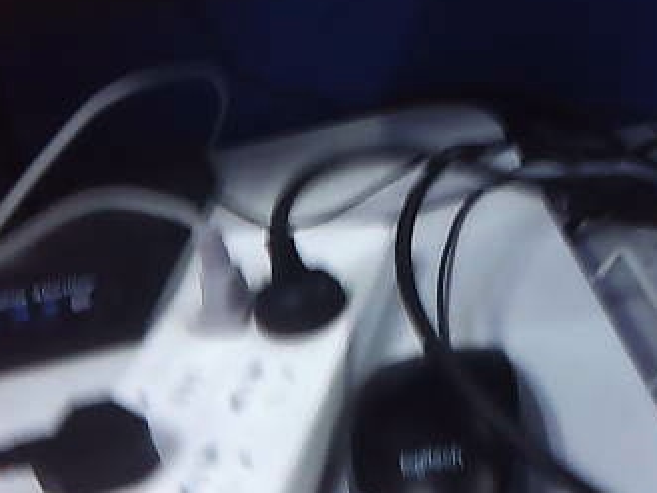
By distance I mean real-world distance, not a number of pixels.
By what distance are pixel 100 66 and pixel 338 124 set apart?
6.22 inches

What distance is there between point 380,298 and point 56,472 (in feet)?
0.474

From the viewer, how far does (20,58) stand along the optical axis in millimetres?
596

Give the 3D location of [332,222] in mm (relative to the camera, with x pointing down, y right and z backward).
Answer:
(-13, 2, -502)

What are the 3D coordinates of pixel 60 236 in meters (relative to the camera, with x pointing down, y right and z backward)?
(-0.007, -0.148, -0.535)

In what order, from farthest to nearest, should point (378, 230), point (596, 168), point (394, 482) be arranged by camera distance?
point (596, 168)
point (378, 230)
point (394, 482)

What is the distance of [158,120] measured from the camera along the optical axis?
63.0 centimetres

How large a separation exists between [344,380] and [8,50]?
1.180ft

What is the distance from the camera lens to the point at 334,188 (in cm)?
54.0

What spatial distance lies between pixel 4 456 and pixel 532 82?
16.79 inches

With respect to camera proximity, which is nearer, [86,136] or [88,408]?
[88,408]

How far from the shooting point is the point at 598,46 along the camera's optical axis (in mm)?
612

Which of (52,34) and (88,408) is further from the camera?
(52,34)

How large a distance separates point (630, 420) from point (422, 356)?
7.9 centimetres

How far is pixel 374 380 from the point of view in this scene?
0.338 m

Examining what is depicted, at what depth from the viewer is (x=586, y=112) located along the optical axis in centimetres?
63.1

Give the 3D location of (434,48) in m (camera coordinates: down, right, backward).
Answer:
(-0.135, 0.072, -0.609)

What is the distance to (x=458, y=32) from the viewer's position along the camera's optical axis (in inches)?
23.74

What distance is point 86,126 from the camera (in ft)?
2.071

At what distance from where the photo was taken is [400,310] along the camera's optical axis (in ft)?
1.344

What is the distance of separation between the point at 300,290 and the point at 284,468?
0.259 ft

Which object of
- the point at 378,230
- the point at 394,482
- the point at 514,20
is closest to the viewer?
the point at 394,482

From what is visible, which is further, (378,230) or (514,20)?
(514,20)
